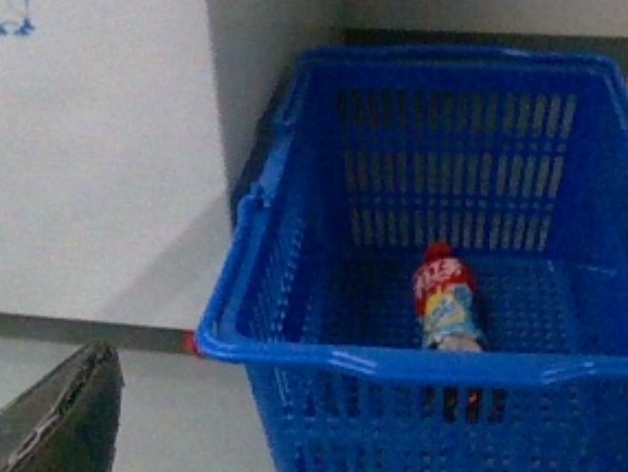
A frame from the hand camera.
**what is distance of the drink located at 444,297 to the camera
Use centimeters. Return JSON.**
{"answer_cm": 86.2}

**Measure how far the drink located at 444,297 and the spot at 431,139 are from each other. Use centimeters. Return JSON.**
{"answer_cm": 17.1}

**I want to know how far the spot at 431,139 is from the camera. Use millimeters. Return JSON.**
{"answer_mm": 914}

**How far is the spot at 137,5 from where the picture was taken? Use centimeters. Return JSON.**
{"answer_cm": 65.7}

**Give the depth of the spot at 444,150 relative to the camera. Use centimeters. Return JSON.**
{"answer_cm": 91.8}

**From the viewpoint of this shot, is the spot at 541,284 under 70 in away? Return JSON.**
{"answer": true}

